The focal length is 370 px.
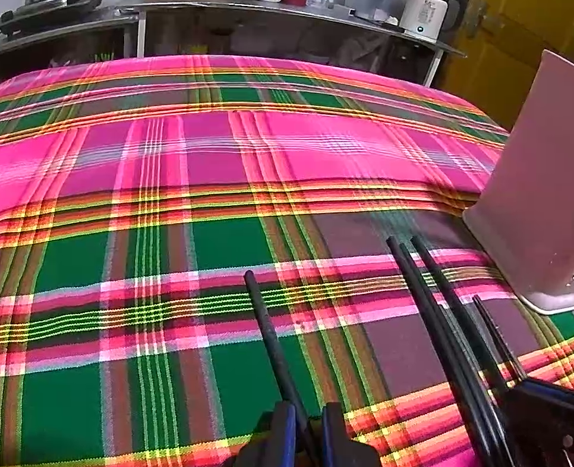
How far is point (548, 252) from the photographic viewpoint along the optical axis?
176 millimetres

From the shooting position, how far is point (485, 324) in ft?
0.549

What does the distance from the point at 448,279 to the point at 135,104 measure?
28.7 centimetres

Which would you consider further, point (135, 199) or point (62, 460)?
point (135, 199)

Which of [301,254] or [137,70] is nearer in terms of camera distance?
[301,254]

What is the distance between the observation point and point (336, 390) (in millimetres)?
129

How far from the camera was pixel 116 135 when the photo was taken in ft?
0.814

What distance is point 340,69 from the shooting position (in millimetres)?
514

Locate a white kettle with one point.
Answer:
(427, 13)

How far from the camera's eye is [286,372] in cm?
13.1

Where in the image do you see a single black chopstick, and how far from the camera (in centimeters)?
(271, 341), 14.1 centimeters

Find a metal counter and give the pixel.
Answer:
(236,1)

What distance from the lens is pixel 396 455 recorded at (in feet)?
0.364

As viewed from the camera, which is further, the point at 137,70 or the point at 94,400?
the point at 137,70

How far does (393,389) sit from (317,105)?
0.281m

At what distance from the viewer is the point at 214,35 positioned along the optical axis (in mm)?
1266

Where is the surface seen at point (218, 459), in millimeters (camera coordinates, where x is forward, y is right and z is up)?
(102, -24, -73)

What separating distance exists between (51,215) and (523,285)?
0.282 m

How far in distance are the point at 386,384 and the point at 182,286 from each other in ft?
0.316

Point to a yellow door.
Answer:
(552, 11)

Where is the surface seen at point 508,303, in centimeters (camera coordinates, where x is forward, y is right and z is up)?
(18.3, 13.0, -3.5)
